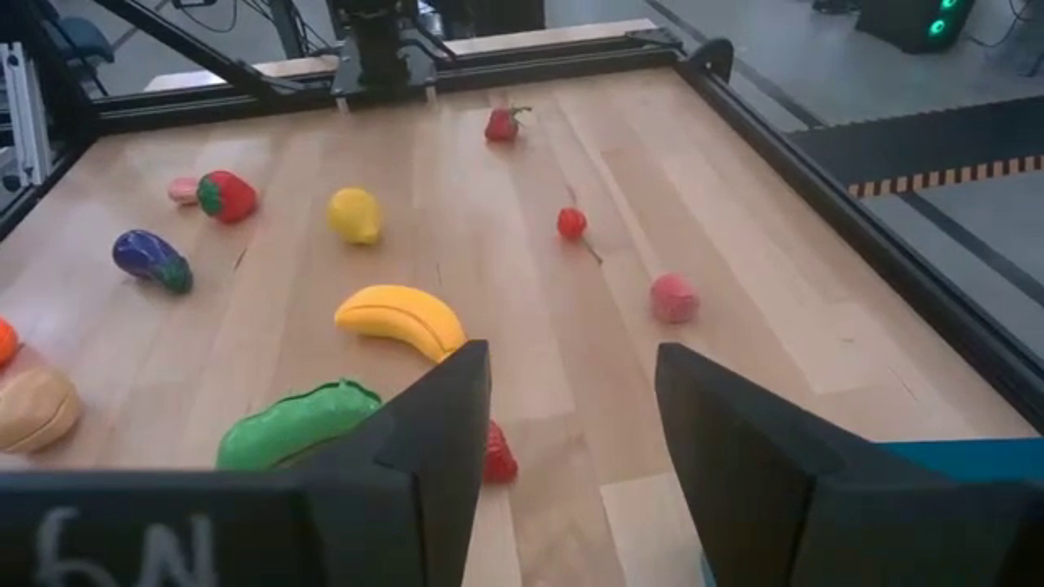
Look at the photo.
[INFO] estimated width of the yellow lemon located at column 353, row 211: 4.1 cm
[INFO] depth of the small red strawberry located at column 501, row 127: 55.6 cm
